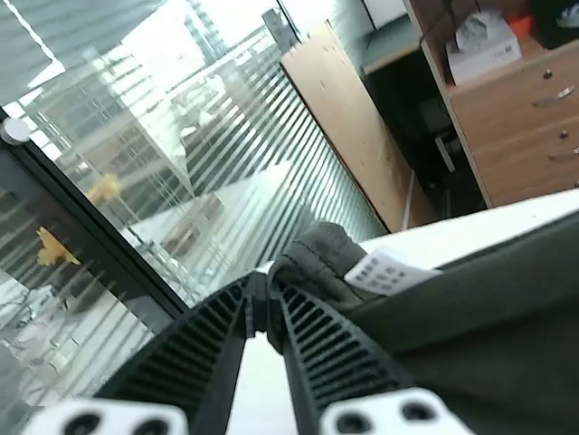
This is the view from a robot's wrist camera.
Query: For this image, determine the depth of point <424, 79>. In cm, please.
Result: Approx. 191.5 cm
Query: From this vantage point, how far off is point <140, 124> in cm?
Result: Approx. 81.4 cm
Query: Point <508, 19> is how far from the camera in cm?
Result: Approx. 143.2 cm
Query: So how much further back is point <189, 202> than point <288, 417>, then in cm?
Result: Approx. 36.1 cm
